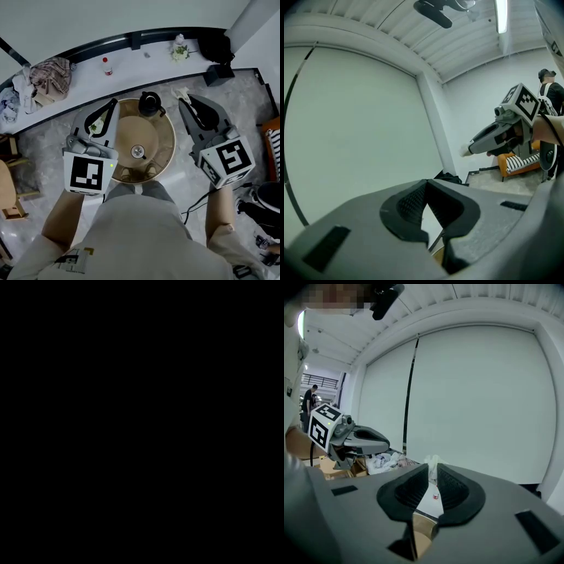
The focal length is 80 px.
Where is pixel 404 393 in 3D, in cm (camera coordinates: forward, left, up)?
(109.2, 27.1, 42.2)

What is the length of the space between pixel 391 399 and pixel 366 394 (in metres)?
1.011

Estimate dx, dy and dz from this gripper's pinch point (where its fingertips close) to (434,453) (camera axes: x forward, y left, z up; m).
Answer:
(0.789, -0.106, -0.285)

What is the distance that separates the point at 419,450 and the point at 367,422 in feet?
4.729

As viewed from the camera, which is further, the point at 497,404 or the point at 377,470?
the point at 377,470

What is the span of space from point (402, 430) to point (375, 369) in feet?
5.153

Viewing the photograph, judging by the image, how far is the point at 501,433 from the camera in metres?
0.544

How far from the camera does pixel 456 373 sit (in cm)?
73.4

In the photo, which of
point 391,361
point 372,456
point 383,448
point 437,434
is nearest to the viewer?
point 383,448

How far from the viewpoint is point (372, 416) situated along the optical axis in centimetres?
154.1

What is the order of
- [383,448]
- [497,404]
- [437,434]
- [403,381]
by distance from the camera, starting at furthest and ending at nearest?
1. [403,381]
2. [437,434]
3. [497,404]
4. [383,448]

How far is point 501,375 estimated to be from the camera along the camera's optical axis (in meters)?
0.512

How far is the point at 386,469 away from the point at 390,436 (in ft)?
1.591

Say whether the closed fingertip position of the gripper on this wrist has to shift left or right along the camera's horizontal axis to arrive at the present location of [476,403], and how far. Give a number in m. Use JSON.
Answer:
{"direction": "right", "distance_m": 0.472}

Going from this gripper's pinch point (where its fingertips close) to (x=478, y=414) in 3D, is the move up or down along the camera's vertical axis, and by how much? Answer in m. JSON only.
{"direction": "up", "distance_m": 0.140}

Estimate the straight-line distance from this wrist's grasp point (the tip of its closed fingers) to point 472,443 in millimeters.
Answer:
744

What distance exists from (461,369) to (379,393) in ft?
4.620

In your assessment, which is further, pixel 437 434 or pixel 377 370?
pixel 377 370

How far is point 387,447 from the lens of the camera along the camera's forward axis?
0.188 metres

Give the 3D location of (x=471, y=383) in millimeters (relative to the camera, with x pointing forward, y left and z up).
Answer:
(669, -447, 396)

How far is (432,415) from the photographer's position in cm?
89.2

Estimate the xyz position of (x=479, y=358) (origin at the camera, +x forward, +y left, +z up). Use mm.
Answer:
(600, -552, 678)

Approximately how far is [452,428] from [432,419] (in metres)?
0.228

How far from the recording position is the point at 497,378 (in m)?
0.534

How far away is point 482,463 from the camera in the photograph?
0.633 metres

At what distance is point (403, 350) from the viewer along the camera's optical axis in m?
1.135

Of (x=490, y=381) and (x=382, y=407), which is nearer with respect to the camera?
(x=490, y=381)
